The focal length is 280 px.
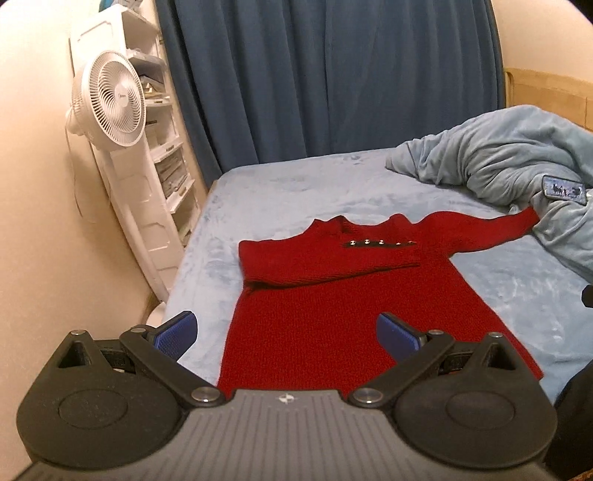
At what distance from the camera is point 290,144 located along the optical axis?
140.5cm

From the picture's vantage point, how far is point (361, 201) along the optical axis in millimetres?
892

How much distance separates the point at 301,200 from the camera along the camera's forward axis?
0.97 metres

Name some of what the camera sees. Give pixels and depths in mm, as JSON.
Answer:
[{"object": "crumpled light blue blanket", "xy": [500, 155], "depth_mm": 620}, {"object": "red sweater", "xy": [333, 310], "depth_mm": 485}]

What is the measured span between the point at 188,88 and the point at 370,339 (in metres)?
1.40

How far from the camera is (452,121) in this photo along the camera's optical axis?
1307mm

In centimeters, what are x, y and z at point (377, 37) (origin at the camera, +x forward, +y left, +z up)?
(107.2, -46.8, 110.3)

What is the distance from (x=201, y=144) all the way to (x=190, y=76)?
0.39 m

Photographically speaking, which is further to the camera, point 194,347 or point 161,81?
point 161,81

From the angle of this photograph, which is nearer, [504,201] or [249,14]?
[504,201]

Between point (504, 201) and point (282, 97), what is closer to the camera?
point (504, 201)

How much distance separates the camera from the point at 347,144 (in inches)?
55.72

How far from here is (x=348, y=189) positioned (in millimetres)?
1001

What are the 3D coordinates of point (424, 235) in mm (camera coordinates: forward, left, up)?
(614, -332, 31)

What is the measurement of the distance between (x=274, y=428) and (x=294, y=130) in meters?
1.47

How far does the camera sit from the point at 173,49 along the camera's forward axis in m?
1.05

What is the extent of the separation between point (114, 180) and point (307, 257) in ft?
2.38

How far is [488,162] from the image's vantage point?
665 mm
